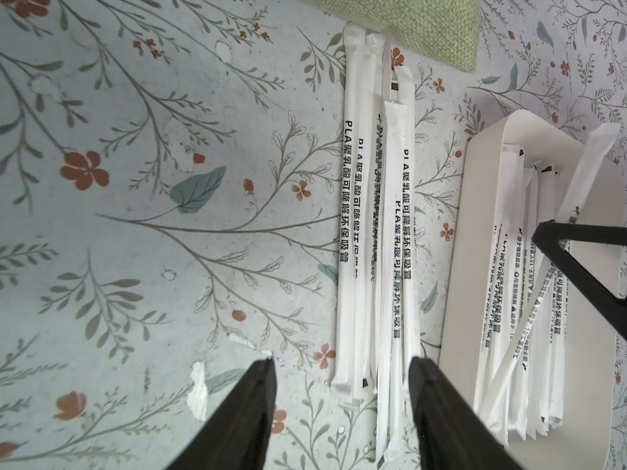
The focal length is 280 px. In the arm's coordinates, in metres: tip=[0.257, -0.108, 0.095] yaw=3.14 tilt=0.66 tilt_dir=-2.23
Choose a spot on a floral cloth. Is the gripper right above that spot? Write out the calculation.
Floral cloth: pixel (145, 260)
Going straight down, the gripper lands at: (288, 307)
Error right in the picture: about -0.073 m
Error up in the picture: about 0.030 m
Picture right, in the arm's axes = (cos(yaw), sin(yaw)) = (cos(3.14), sin(3.14)) = (-1.000, 0.002)
Picture up, in the arm's axes = (-sin(yaw), cos(yaw)) = (-0.002, -1.000)
Move = error right * picture right + error up * picture up = -0.073 * (-1.000, 0.002) + 0.030 * (-0.002, -1.000) = (0.073, -0.030) m
Goal = tip + move = (0.257, -0.108) + (0.073, -0.030) = (0.330, -0.138) m
Distance to move = sqrt(0.073^2 + (-0.030)^2) = 0.079 m
Lined up (within 0.02 m)? 0.079 >= 0.02, so no
